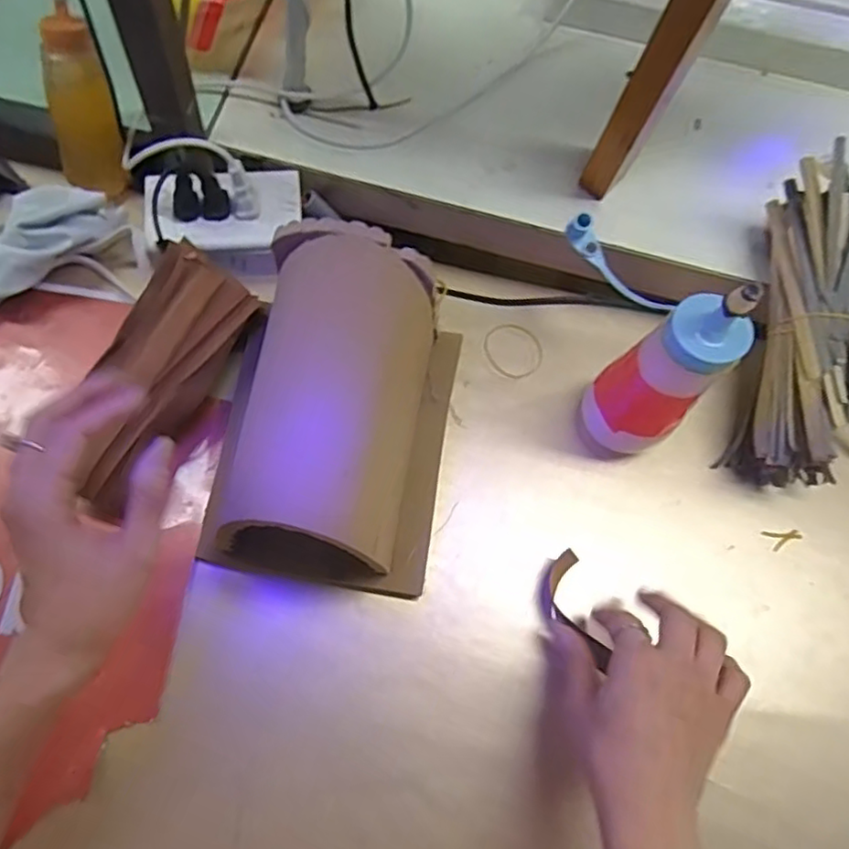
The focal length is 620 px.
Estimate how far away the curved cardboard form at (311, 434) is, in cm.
41.3
